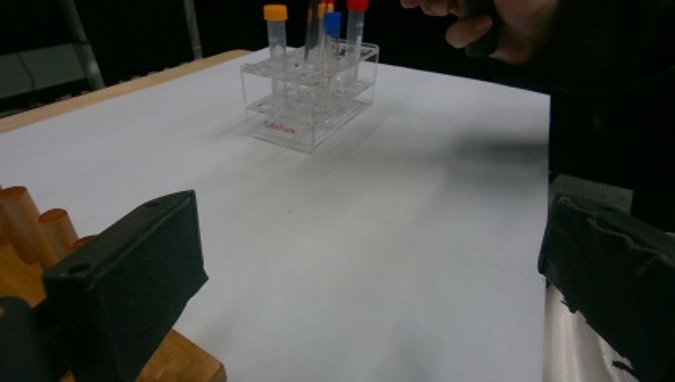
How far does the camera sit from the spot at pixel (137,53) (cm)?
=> 218.2 centimeters
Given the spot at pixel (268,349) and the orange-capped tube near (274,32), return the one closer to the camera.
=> the spot at pixel (268,349)
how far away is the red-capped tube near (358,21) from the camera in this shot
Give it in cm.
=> 36.3 centimeters
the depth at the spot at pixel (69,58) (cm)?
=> 150.7 centimeters
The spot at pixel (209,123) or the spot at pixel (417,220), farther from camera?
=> the spot at pixel (209,123)
